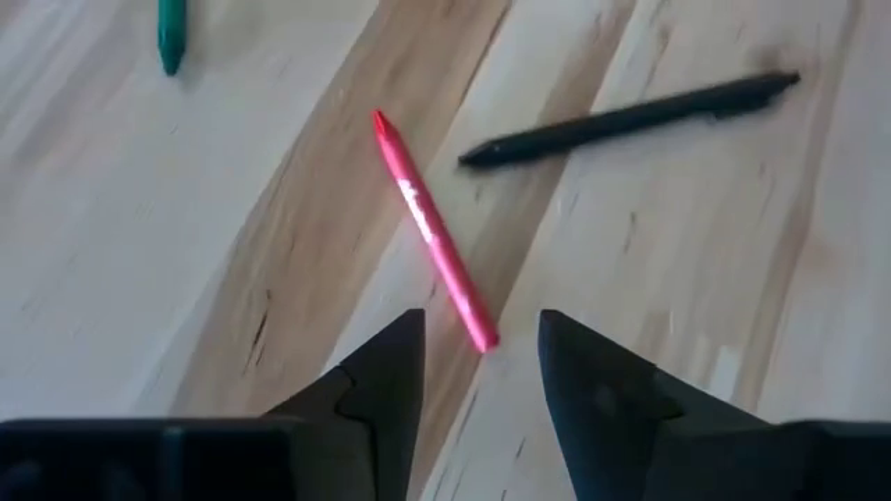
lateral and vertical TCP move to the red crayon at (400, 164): Left by 2.6 cm, up by 3.2 cm
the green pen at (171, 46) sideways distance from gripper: Left by 10.0 cm
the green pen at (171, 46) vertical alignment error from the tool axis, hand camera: Up by 6.9 cm
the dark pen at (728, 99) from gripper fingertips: 14.1 cm
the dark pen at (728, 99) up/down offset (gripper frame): Up by 5.3 cm
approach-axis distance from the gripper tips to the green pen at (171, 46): 6.3 cm
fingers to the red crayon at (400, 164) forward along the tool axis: 5.5 cm
